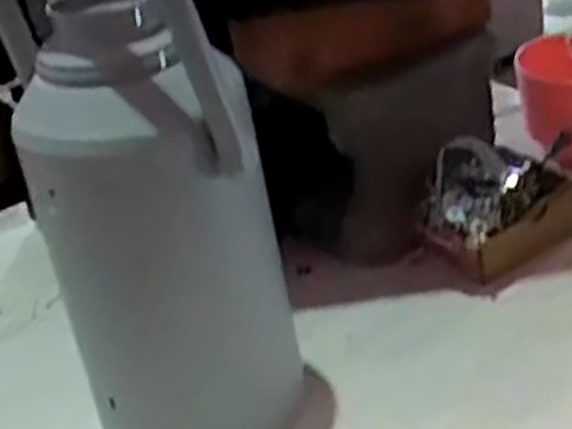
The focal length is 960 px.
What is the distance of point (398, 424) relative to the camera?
741 millimetres

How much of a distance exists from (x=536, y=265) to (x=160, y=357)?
36.9 centimetres

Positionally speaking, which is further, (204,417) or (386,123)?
(386,123)

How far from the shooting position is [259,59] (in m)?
0.852

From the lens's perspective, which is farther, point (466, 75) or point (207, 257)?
point (466, 75)

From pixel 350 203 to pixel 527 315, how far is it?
7.69 inches

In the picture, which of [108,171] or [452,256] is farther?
[452,256]

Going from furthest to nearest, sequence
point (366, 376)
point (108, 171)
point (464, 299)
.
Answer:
point (464, 299), point (366, 376), point (108, 171)

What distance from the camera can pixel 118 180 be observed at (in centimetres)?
61.4

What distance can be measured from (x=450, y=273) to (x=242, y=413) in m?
0.299

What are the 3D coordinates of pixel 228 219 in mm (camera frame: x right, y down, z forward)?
(-38, 3, 646)

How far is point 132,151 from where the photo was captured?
605 mm

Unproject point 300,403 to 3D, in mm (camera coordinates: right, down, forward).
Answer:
(12, 149, 763)

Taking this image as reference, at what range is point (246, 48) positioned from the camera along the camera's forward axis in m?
0.862

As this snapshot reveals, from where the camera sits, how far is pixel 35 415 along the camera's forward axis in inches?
37.40

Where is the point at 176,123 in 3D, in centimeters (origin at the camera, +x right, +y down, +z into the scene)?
(-6.8, -5.7, 60.0)

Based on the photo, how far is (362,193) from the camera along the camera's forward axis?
2.964 ft

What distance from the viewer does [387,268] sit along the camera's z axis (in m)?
0.951

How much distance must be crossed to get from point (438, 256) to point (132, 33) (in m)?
0.433

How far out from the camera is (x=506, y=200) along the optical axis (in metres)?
0.851

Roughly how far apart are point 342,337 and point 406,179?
165 mm

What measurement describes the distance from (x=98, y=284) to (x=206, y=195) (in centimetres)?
9.8

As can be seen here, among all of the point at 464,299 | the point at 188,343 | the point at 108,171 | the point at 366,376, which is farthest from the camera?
the point at 464,299
